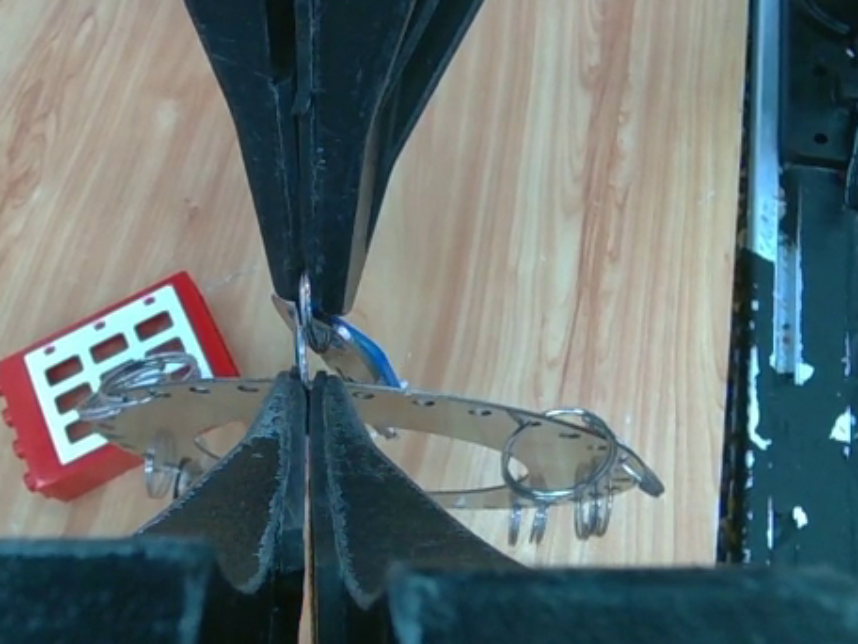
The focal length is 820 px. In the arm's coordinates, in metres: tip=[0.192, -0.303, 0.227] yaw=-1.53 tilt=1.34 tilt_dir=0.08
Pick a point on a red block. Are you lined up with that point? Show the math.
Red block: at (46, 377)
Spot straight below the gripper: (393, 554)
Offset right in the image: about -0.146 m
Offset up in the image: about 0.071 m
Image right, in the arm's axes = (cos(yaw), sin(yaw)) = (cos(-1.53), sin(-1.53)) = (0.041, -0.999)
Image up, in the arm's axes = (-sin(yaw), cos(yaw)) = (0.999, 0.041)
Move = offset right * image right + offset up * image up = -0.146 * (0.041, -0.999) + 0.071 * (0.999, 0.041) = (0.065, 0.149) m
Goal = tip + move = (0.192, -0.303) + (0.065, 0.149) = (0.257, -0.154) m
Length of the move = sqrt(0.065^2 + 0.149^2) = 0.163 m
Lined up (within 0.02 m)? 0.163 >= 0.02, so no
